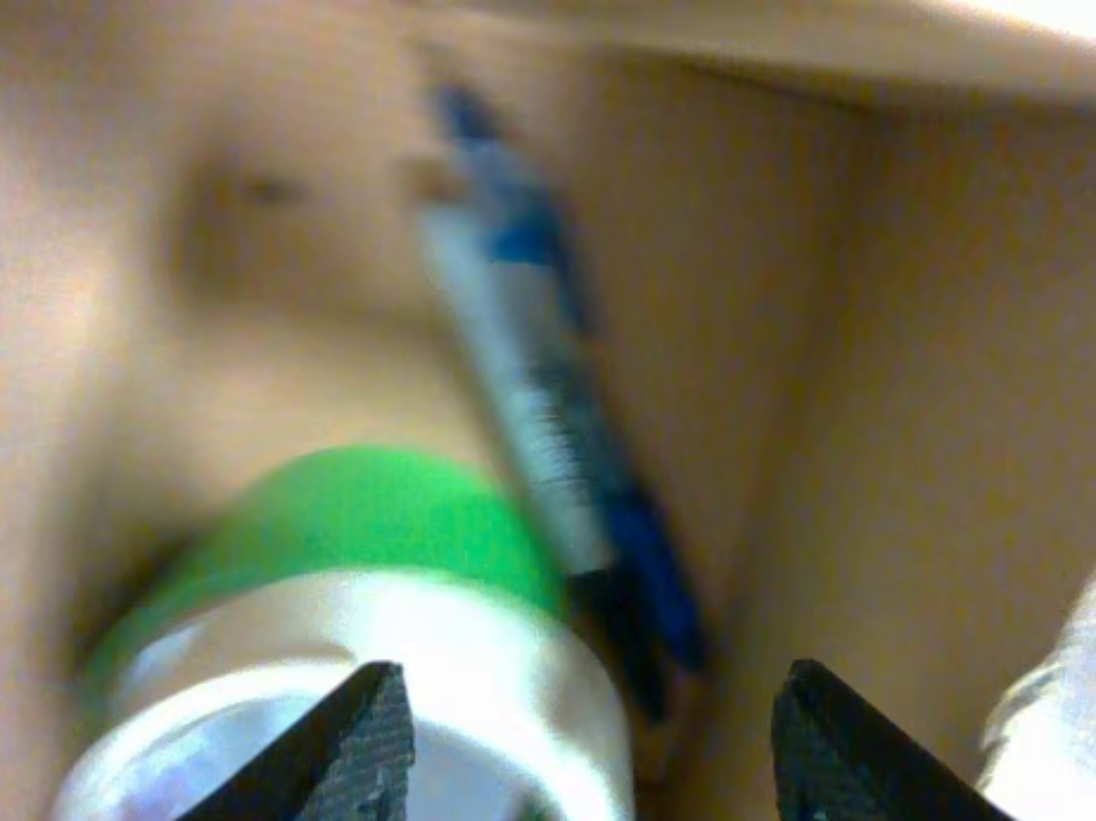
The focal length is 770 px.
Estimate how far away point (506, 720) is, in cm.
12.0
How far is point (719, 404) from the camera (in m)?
0.171
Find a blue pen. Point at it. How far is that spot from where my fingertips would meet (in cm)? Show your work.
Where the fingertips would meet: pixel (601, 701), depth ≈ 9.5 cm
Blue pen: pixel (527, 240), depth ≈ 15.7 cm
Ahead = object depth - fingertip depth = 15.7 - 9.5 = 6.2 cm
Right of the fingertips ≈ -1.6 cm
Down from the fingertips ≈ -7.2 cm
Straight-line distance = √(ahead² + right² + down²) = √(6.2² + (-1.6)² + (-7.2)²) = 9.6 cm
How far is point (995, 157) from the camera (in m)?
0.105
